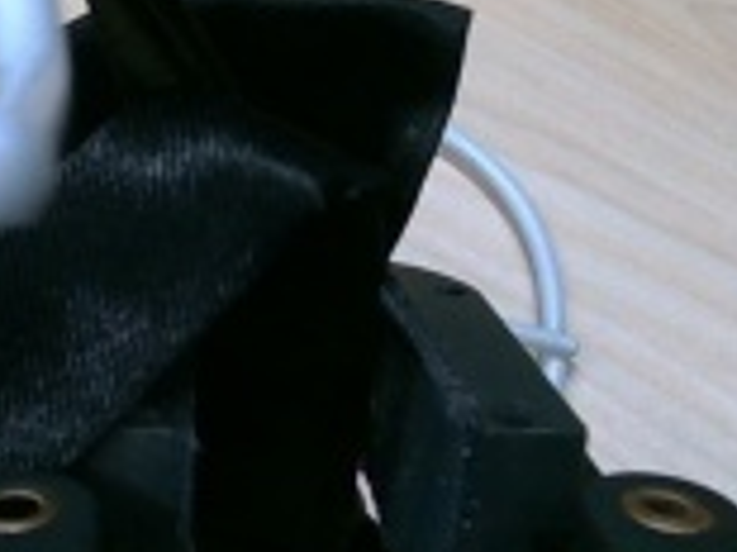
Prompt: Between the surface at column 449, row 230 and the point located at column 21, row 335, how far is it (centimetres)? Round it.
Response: 20 centimetres

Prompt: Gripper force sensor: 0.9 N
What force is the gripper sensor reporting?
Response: The gripper force sensor reports 0.9 N.

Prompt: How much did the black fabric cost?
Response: I can't tell its price from the photo.

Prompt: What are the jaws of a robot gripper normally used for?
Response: They are normally used to grasp and hold objects.

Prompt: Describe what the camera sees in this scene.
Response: A piece of black fabric lies between two dark gripper jaws, above a light surface with a wood-grain look. A pale, curved cable-like object is visible on the right, and a blurry whitish shape is at the left edge. Two brass-coloured rings show in the bottom corners.

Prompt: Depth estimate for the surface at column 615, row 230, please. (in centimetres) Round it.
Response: 27 centimetres

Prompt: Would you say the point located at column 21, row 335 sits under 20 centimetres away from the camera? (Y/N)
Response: Y

